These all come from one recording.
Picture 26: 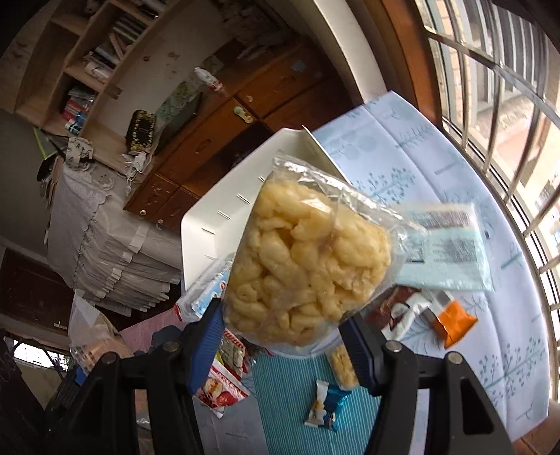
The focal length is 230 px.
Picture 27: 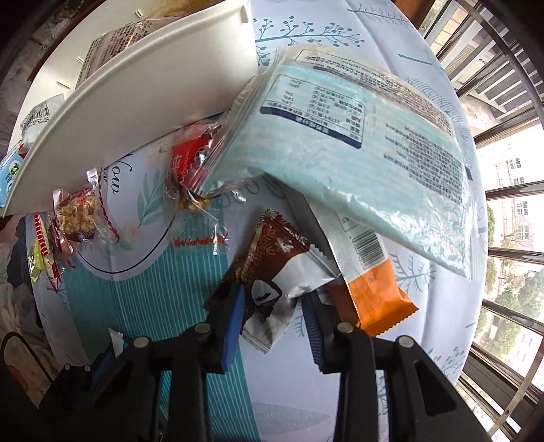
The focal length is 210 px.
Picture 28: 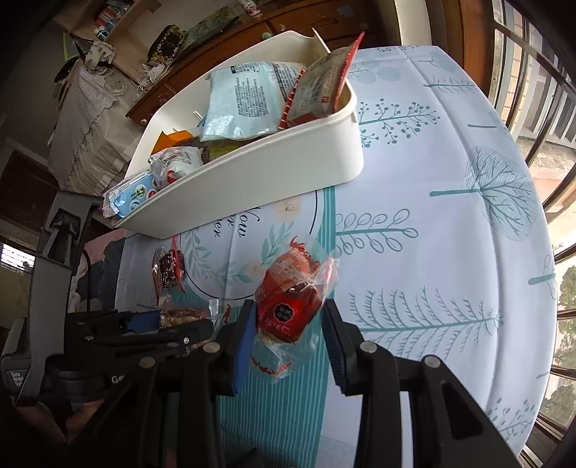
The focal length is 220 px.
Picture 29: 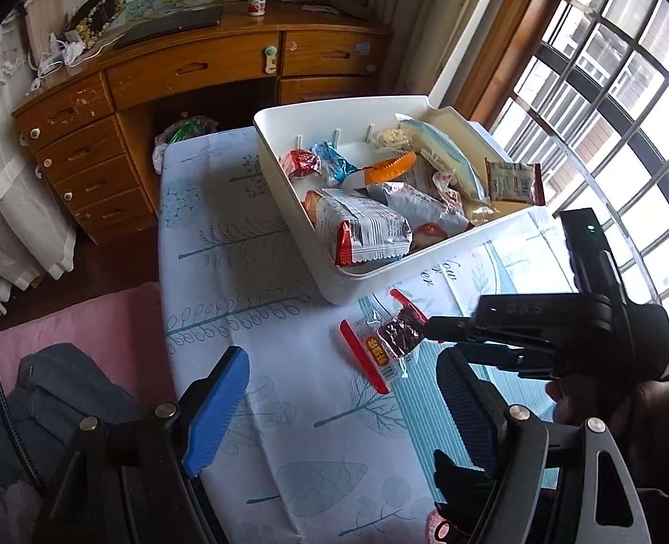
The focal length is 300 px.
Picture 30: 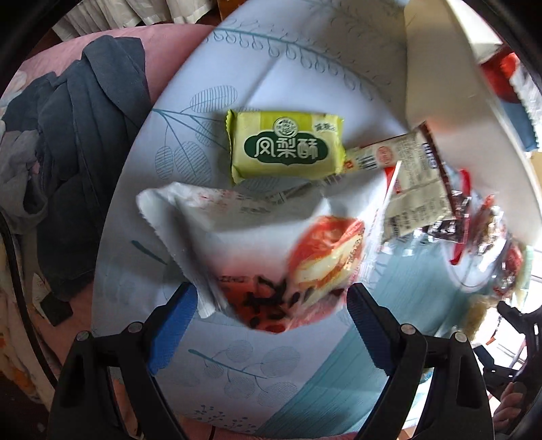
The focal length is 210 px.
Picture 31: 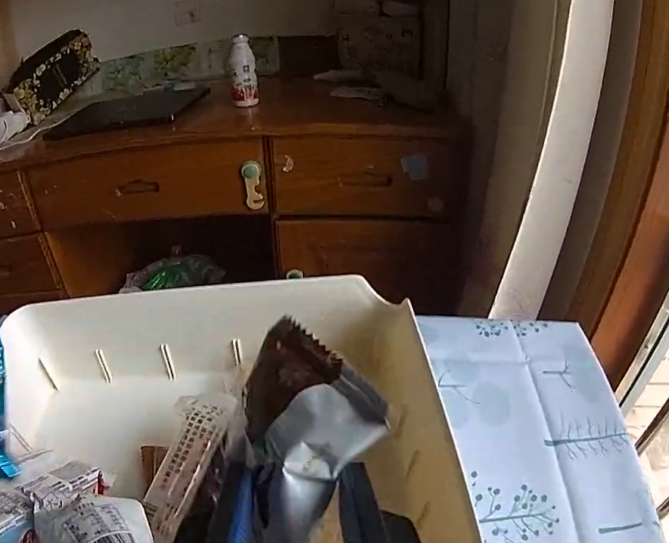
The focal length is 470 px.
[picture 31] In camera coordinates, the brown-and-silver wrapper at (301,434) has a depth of 96 mm.
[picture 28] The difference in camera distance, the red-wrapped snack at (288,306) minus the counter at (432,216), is -48 mm.
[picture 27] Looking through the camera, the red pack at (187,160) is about 98 mm away.
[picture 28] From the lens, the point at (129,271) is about 338 mm away.
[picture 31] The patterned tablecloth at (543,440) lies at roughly 323 mm from the camera.
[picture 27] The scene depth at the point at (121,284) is 134 mm.
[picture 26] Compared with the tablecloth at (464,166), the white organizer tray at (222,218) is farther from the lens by 243 mm.
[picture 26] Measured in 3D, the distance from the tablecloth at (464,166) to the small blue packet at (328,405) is 394 mm.
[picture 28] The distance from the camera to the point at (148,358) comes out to 64 mm.
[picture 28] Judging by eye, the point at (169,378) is 60 mm from the camera.
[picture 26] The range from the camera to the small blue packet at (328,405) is 219 mm.
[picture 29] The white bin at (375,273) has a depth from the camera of 236 mm.
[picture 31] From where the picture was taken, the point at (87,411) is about 335 mm away.
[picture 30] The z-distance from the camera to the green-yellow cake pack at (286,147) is 106 mm.
